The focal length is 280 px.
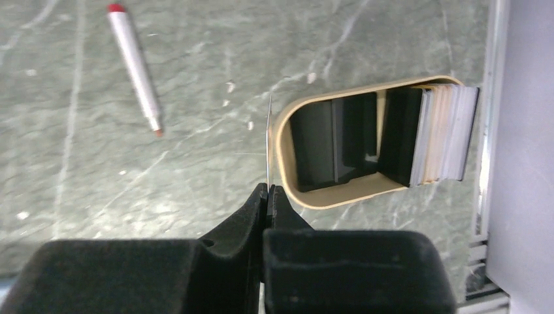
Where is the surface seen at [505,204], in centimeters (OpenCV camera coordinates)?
(29.7, 6.5, 37.2)

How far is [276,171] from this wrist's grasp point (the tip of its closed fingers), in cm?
14.4

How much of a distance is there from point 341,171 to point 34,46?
0.290 m

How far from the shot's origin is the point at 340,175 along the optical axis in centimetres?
29.0

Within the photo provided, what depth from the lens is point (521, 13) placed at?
1.019 feet

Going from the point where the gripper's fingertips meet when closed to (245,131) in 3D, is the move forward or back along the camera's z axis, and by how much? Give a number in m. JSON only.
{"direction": "forward", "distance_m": 0.128}

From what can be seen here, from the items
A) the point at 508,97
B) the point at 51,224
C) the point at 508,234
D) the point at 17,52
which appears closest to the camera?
the point at 17,52

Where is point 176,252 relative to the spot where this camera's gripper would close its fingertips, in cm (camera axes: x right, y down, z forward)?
(-0.7, -0.7, -11.5)

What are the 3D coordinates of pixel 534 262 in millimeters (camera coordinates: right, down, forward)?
(315, 133, 350)

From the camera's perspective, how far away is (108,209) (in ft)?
0.896

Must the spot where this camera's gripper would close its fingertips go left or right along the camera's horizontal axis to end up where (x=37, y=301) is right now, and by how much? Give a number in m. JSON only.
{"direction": "left", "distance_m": 0.021}

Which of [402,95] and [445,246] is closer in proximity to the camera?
[402,95]

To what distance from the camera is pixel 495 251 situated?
0.399 metres

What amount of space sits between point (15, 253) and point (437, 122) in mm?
410

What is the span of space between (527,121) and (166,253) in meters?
0.423

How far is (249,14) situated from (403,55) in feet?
0.520

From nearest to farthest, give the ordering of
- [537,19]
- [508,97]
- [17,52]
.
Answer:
[17,52], [537,19], [508,97]

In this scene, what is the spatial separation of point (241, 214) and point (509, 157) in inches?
15.54

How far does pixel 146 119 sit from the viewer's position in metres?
0.259

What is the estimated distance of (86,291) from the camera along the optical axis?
3.1 centimetres

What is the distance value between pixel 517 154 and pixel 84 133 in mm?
478

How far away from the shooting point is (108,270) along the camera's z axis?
0.033 metres

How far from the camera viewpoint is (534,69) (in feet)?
1.021

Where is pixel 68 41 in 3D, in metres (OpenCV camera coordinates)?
(-0.177, -0.095, 0.233)

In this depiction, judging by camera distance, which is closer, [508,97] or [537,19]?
[537,19]

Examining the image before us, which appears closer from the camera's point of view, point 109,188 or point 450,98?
point 450,98

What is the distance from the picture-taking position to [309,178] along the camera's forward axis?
0.935ft
